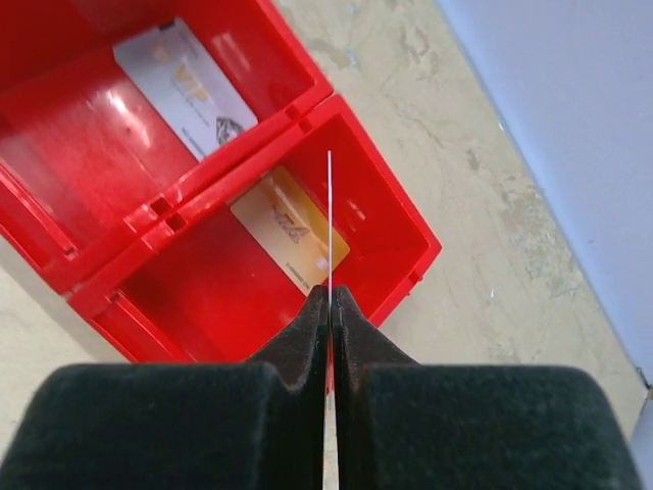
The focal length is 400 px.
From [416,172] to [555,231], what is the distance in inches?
8.34

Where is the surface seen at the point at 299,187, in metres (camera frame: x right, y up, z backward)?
(-0.025, 0.047, -0.299)

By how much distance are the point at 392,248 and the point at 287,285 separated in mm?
79

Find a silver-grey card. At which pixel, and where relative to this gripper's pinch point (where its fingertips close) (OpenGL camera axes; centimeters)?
[189, 87], offset (-9.6, 12.6, -11.9)

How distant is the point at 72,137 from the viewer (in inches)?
9.15

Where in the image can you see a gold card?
(289, 237)

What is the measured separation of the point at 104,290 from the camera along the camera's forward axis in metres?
0.19

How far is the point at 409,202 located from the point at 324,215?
0.249ft

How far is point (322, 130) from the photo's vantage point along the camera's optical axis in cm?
24.8

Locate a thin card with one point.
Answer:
(330, 204)

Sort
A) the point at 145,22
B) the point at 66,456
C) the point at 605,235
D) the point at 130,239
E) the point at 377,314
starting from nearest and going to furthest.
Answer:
the point at 66,456
the point at 130,239
the point at 377,314
the point at 145,22
the point at 605,235

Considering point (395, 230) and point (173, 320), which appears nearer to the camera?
point (173, 320)

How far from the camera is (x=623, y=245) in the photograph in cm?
45.4

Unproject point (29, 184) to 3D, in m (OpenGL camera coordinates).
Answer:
(-0.170, 0.037, -0.221)

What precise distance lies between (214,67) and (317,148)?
0.10m

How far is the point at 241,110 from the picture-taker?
0.935ft

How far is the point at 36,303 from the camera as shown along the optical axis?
0.22 metres

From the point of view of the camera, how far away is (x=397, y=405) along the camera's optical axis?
32 mm

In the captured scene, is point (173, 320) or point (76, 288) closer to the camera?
point (76, 288)

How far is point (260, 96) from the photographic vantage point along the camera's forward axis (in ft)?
0.90
